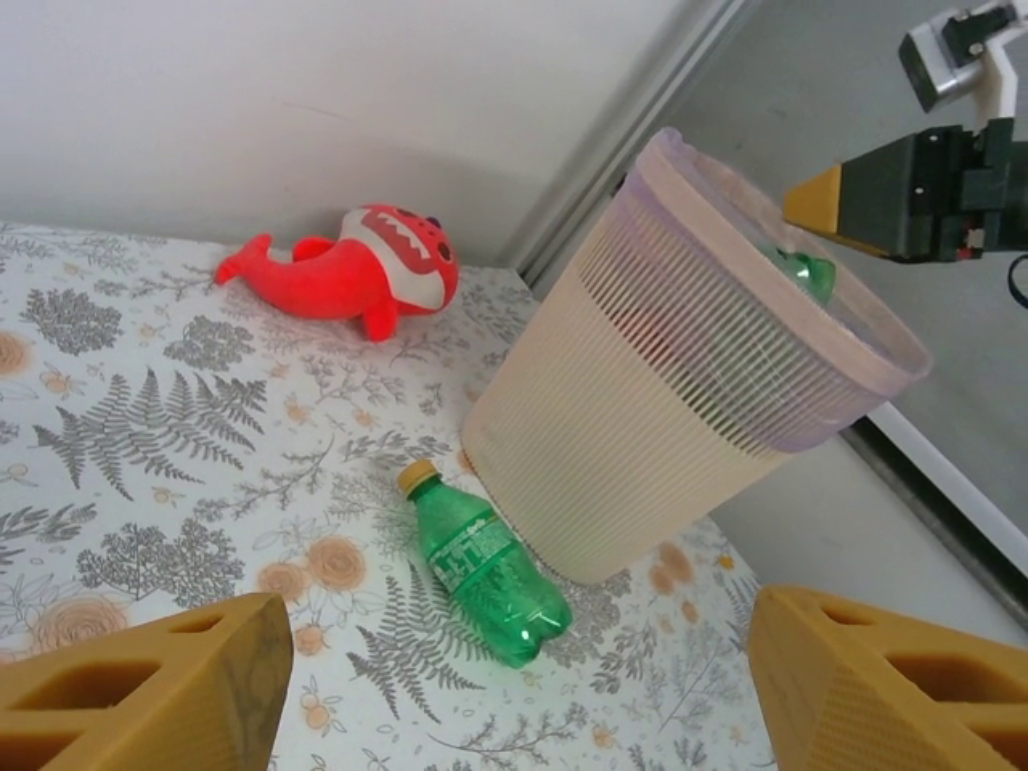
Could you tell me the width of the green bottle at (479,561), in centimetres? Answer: I'd put it at 5.8 centimetres.
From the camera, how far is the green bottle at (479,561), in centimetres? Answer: Somewhere near 42.7 centimetres.
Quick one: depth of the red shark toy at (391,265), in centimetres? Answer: About 57.9 centimetres from the camera.
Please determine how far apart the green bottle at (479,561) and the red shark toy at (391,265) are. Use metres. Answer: Just about 0.288 metres.
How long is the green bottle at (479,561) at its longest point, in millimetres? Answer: 155 millimetres or so.
